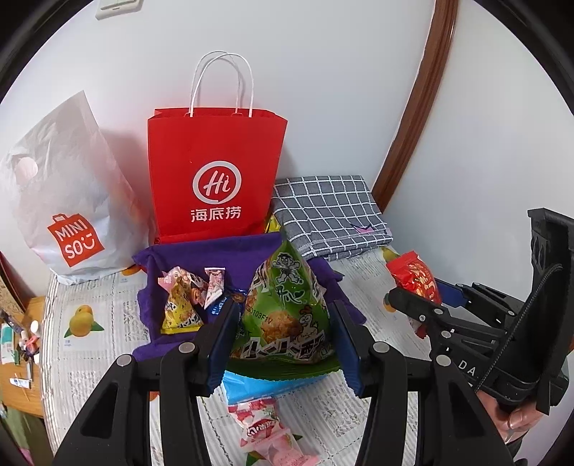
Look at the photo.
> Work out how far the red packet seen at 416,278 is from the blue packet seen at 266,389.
The segment joining the red packet seen at 416,278 and the blue packet seen at 266,389 has a length of 20.2 centimetres.
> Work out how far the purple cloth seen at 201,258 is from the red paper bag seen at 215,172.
The segment joining the purple cloth seen at 201,258 and the red paper bag seen at 215,172 has a length of 16.9 centimetres.
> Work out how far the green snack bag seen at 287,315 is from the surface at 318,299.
The segment joining the green snack bag seen at 287,315 and the surface at 318,299 has a length of 1.8 centimetres.
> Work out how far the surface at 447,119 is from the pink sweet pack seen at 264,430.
The segment joining the surface at 447,119 and the pink sweet pack seen at 264,430 has a length of 83.0 centimetres.
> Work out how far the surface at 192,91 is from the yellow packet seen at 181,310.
The segment joining the surface at 192,91 and the yellow packet seen at 181,310 has a length of 36.9 centimetres.
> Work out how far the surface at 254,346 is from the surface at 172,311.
The segment joining the surface at 254,346 and the surface at 172,311 has a length of 21.4 centimetres.
